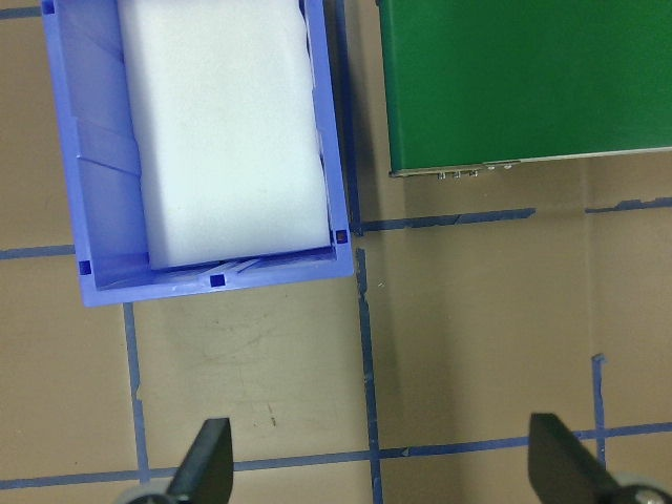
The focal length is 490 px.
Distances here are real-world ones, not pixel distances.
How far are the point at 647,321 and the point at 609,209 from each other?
12.3 cm

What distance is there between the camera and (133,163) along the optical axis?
44.6 centimetres

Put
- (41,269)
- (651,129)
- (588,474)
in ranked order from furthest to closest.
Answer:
(41,269) > (651,129) > (588,474)

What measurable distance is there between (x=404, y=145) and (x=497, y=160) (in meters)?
0.082

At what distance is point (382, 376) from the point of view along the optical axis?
1.649 ft

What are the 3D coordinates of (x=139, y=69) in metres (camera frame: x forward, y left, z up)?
(0.453, 0.188, 0.171)

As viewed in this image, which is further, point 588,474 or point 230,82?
point 230,82

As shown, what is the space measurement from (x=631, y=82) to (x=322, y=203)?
0.958 ft

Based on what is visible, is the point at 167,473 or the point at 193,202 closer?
the point at 193,202

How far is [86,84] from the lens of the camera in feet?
1.259

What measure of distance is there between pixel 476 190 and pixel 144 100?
334 millimetres

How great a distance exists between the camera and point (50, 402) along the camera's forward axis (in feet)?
1.646

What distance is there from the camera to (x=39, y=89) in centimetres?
48.6

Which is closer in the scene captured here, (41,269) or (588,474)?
(588,474)

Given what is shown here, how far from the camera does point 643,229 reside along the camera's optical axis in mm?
497

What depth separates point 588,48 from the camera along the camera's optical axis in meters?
0.421

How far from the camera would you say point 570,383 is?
504mm

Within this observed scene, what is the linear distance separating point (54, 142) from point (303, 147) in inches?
10.07

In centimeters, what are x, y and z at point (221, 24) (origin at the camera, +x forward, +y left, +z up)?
(45.4, 11.1, 21.3)

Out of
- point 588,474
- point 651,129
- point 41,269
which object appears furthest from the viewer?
point 41,269

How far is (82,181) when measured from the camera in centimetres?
36.0

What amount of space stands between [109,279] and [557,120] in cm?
39.6

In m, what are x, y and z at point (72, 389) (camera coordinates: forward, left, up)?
(0.501, 0.276, -0.141)
